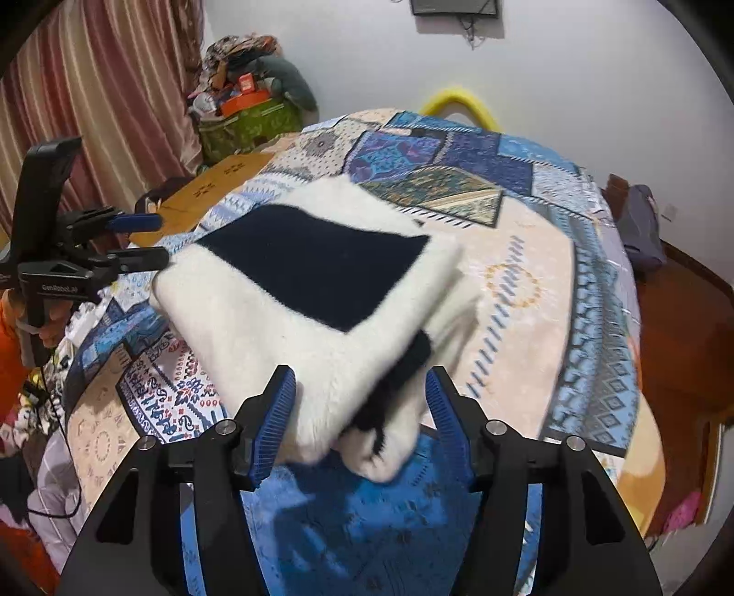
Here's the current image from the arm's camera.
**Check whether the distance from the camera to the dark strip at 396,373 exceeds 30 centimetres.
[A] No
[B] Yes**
[A] No

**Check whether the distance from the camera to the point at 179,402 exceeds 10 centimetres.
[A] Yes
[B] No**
[A] Yes

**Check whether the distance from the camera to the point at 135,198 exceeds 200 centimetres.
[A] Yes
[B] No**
[B] No

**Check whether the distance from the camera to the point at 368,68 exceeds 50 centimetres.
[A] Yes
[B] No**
[A] Yes

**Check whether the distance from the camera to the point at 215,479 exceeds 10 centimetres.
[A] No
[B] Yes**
[A] No

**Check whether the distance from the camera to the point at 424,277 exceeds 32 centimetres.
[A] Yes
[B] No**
[B] No

